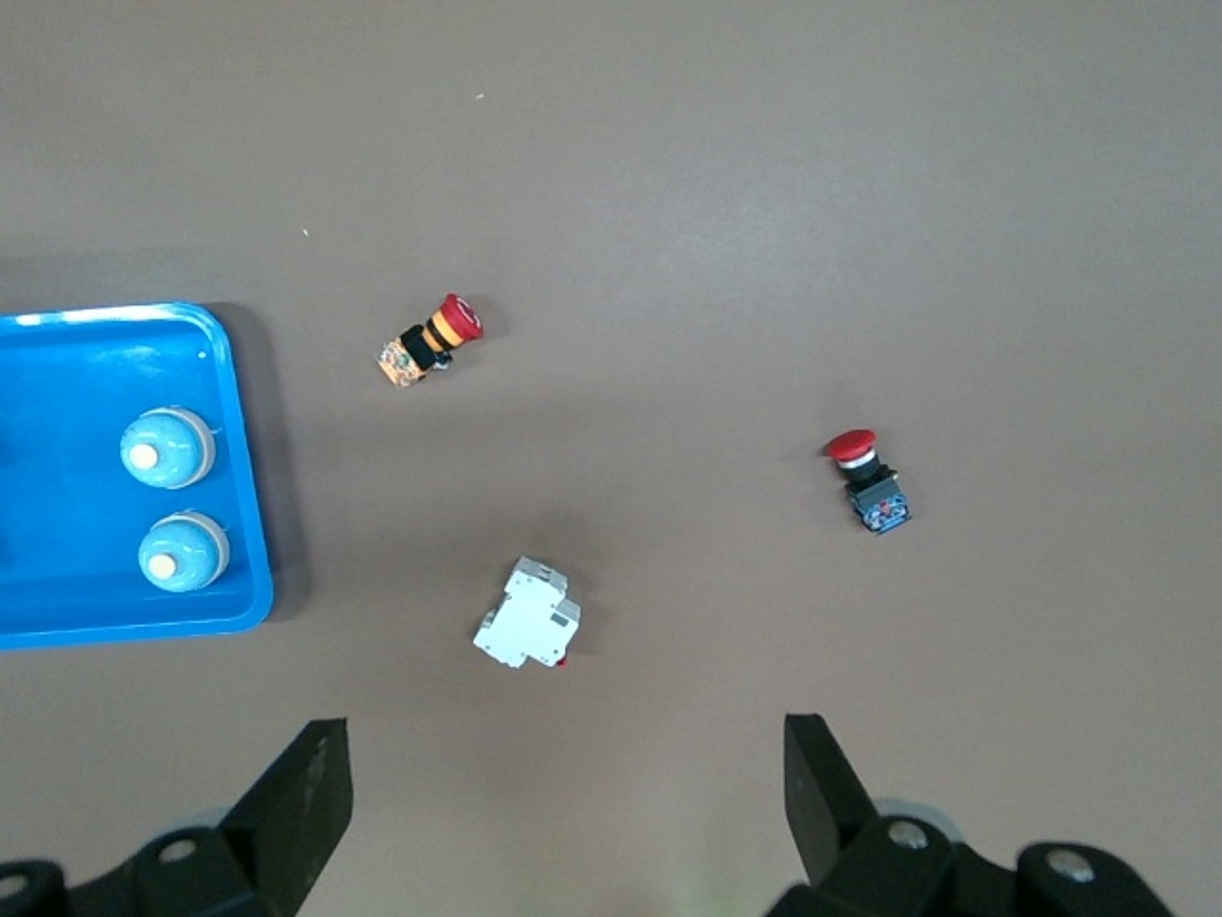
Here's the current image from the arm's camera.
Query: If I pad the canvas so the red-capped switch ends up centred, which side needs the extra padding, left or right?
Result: right
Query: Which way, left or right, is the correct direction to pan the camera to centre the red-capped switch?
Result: right
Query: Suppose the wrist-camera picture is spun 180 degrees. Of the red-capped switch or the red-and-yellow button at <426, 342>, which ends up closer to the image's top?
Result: the red-capped switch
